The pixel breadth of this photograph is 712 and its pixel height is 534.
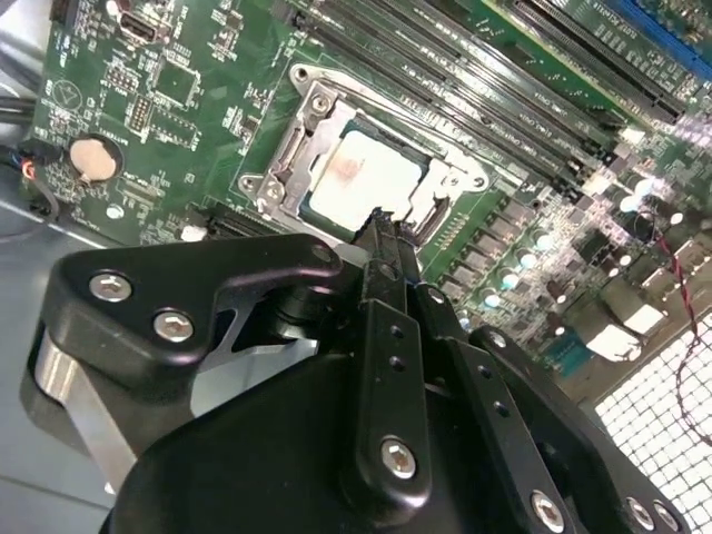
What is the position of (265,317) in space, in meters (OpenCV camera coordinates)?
(-0.021, 0.013, 0.107)

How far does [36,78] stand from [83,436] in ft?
0.660

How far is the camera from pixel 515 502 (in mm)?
63

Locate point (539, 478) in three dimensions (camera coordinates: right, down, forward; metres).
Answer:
(0.029, 0.034, 0.070)

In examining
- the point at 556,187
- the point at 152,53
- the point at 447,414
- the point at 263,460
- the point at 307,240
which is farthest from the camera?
the point at 556,187

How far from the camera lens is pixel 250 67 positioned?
7.23 inches

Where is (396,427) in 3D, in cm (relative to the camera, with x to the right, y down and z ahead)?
(0.6, 2.5, 6.7)

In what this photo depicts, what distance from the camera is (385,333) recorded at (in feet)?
0.292

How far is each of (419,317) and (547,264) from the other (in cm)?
14.5

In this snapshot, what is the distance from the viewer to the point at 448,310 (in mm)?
120

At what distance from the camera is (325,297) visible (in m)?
0.109

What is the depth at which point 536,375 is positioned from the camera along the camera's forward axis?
0.359 ft

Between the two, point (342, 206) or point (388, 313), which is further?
point (342, 206)

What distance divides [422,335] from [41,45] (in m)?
0.209

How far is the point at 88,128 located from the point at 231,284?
0.527 ft

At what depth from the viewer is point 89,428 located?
0.220ft

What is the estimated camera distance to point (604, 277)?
0.235 meters

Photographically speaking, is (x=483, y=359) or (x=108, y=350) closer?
(x=108, y=350)

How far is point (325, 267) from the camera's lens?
10.7cm

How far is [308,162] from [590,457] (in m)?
0.154

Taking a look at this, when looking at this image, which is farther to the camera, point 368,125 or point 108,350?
point 368,125

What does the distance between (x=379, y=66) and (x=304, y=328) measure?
12.3cm

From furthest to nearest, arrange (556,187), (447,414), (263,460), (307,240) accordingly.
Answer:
(556,187) > (307,240) > (447,414) > (263,460)
